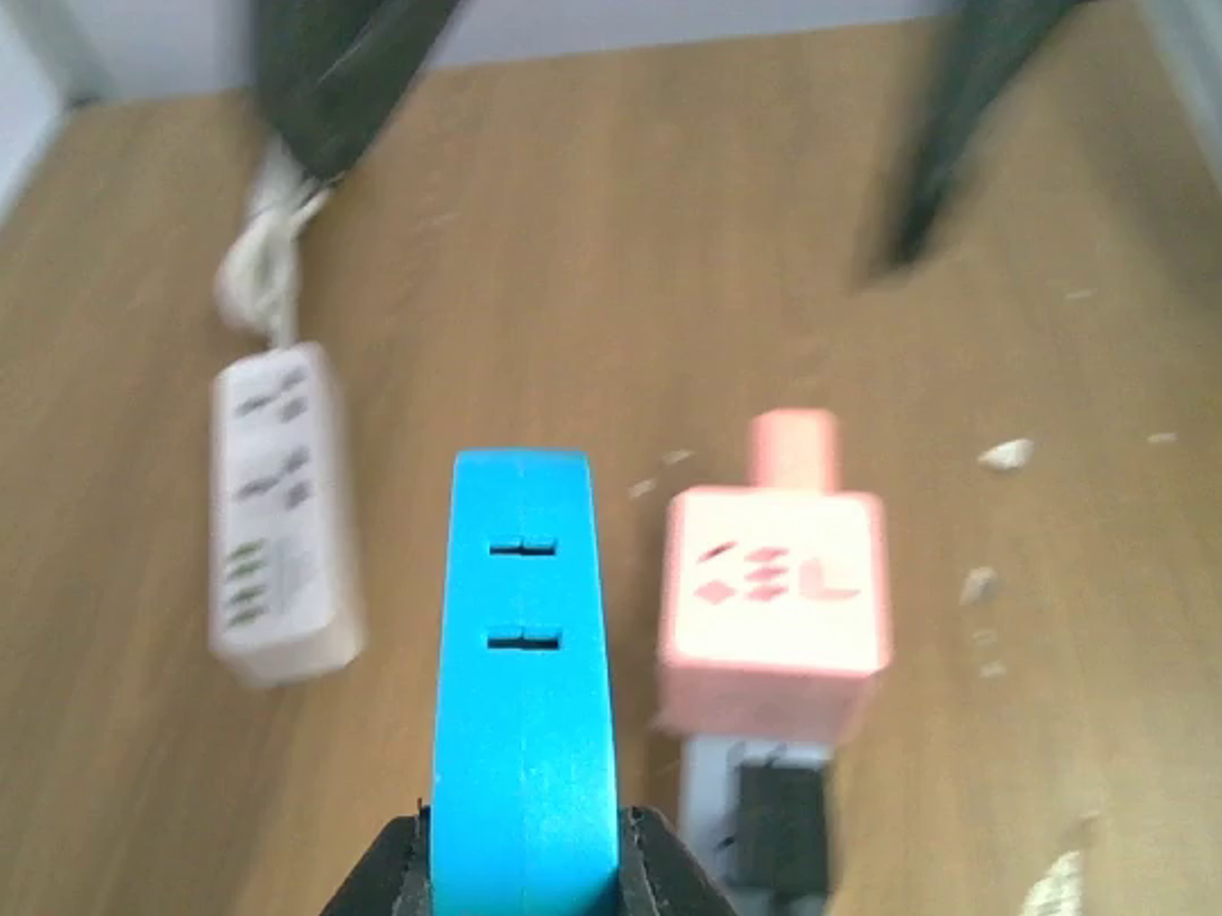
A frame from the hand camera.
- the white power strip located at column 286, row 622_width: 5.8 cm.
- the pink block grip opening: 6.1 cm.
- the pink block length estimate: 10.8 cm.
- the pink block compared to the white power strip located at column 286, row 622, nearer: The pink block.
